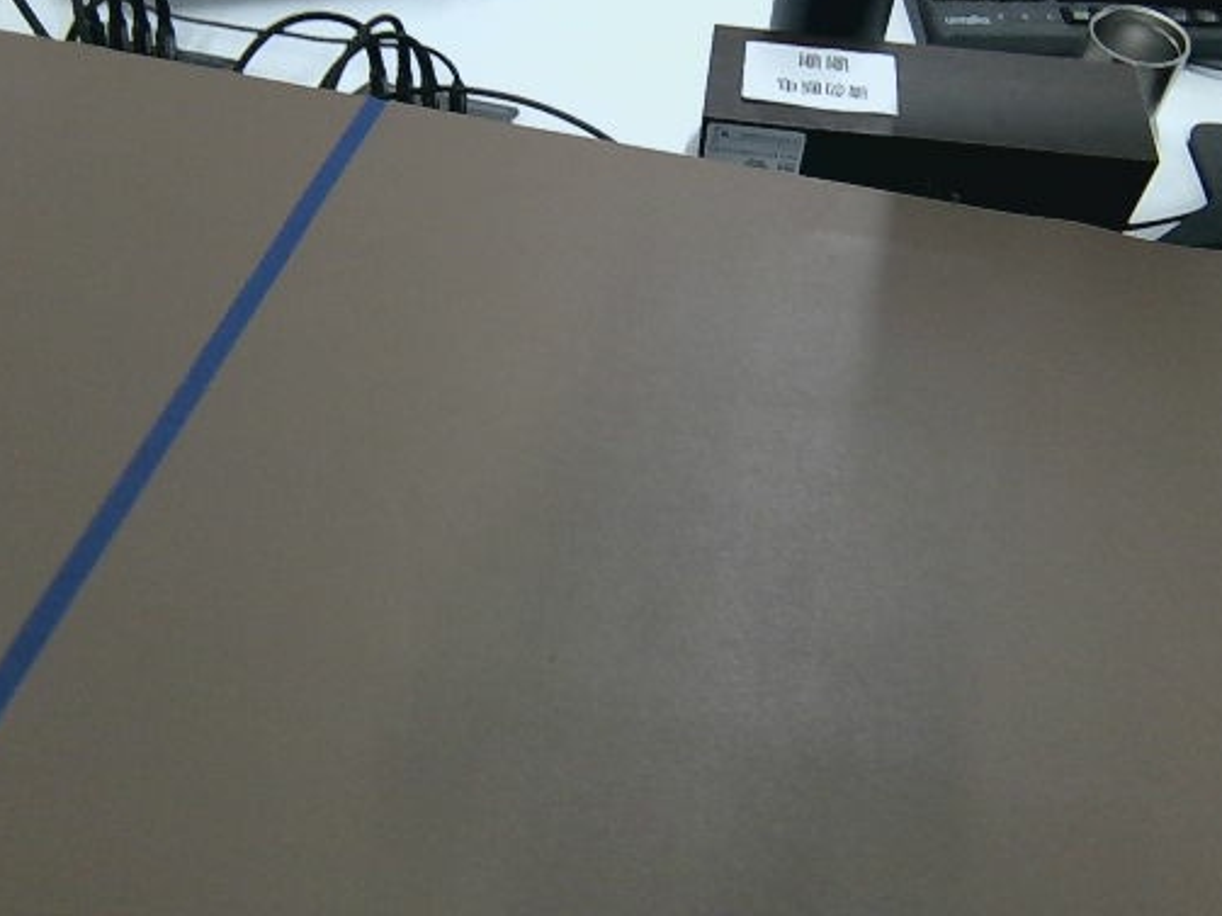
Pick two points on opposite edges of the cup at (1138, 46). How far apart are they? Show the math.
Actual size ~ 5.9 cm
Opposite edges: (1099, 13), (1173, 76)
Size in the image = sqrt((1173 - 1099)**2 + (76 - 13)**2) = 97 px
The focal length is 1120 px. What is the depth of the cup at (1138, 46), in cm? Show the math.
Distance = focal length * actual size / size in the image = 1120 * 5.9 / 97 = 68.1 cm
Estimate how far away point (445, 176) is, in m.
0.478
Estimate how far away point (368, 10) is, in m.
0.718
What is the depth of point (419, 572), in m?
0.362
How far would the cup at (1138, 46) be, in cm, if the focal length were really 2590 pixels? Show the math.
Distance = focal length * actual size / size in the image = 2590 * 5.9 / 97 = 157.5 cm
